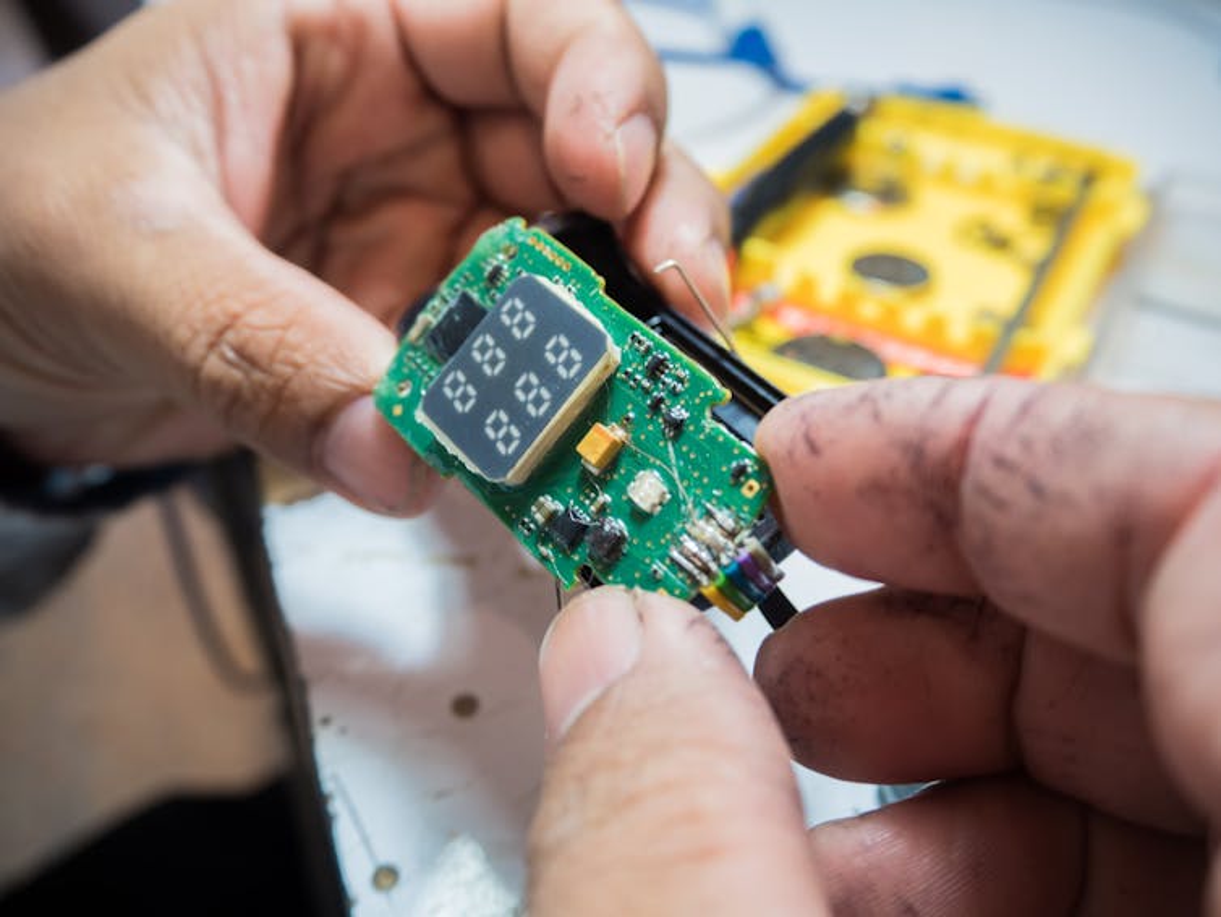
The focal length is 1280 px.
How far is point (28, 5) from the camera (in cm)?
25.4
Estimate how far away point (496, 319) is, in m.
0.154
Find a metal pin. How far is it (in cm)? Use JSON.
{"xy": [701, 302], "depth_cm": 18.1}
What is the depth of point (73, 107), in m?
0.188
